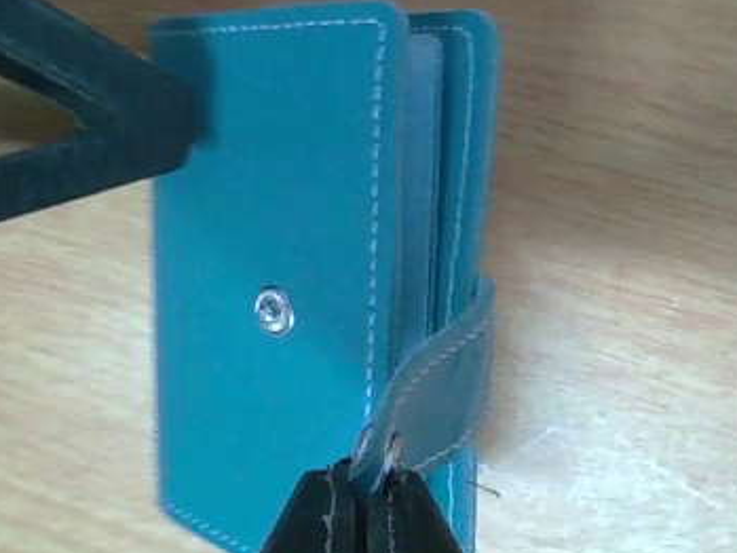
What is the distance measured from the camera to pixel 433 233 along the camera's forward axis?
5.29 inches

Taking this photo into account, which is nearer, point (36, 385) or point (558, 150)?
point (558, 150)

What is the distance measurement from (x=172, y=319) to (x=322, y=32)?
0.220ft

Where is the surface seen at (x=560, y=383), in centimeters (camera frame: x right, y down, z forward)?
(3.9, 2.2, 17.3)

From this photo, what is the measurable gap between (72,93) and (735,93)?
4.67 inches

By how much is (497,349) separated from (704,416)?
0.139ft

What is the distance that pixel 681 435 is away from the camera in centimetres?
16.9

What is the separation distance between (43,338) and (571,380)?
0.12 m

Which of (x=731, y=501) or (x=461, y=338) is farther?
(x=731, y=501)

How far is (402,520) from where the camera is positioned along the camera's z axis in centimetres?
8.1

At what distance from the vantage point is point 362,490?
91 mm

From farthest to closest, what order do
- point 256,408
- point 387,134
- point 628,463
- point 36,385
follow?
point 36,385
point 628,463
point 256,408
point 387,134

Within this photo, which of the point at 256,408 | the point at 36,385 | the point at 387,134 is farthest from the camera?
the point at 36,385

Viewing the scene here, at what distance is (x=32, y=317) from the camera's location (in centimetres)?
20.2

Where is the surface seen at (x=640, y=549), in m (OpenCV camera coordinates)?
(0.056, 0.056, 0.176)

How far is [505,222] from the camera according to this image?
0.552ft

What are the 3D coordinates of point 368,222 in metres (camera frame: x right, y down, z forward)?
(0.000, -0.008, 0.127)

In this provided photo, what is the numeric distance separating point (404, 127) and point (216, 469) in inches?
3.03

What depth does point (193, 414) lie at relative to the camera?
0.537 feet

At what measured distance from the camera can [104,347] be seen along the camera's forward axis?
7.80 inches

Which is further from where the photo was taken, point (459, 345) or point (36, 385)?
point (36, 385)

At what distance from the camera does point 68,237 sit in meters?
0.19

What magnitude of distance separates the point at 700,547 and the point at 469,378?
74 mm
